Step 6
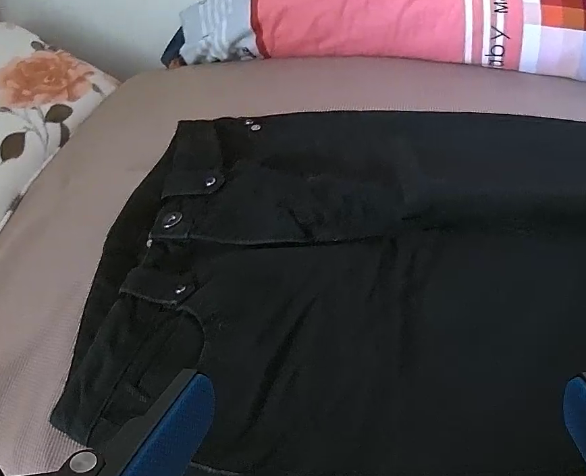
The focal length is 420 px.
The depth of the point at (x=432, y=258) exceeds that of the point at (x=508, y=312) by 3.9 cm.
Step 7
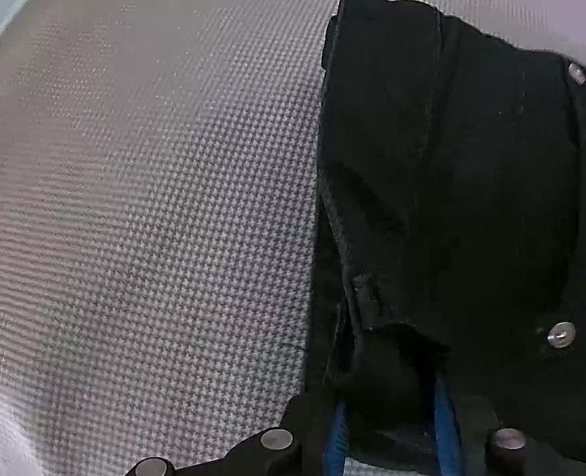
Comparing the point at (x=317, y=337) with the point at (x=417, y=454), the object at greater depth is the point at (x=317, y=337).
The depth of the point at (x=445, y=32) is 12.8 cm.
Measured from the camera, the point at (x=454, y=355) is 10.5 cm away.
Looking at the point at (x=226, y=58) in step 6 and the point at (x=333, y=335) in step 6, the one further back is the point at (x=226, y=58) in step 6.
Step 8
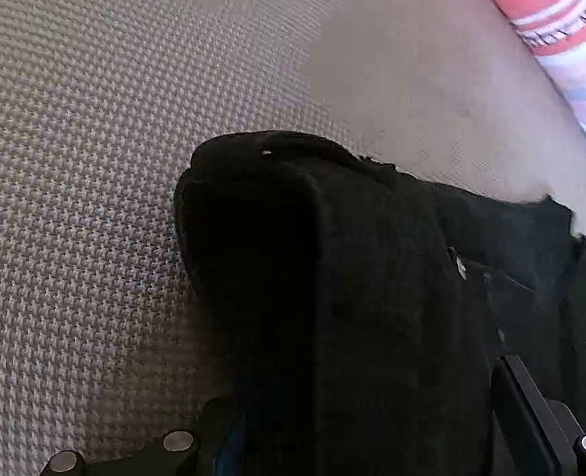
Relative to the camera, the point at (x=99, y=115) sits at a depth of 11.8 cm.
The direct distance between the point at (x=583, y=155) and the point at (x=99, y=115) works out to 65.0 cm.
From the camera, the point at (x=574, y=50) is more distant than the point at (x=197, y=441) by 34.5 cm.
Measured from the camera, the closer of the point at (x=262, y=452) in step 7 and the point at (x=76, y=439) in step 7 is the point at (x=262, y=452) in step 7.
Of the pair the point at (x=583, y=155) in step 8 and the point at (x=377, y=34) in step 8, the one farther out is the point at (x=583, y=155) in step 8.
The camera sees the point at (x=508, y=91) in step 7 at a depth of 12.4 cm.
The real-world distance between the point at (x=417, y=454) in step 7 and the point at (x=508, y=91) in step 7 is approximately 12.2 cm.
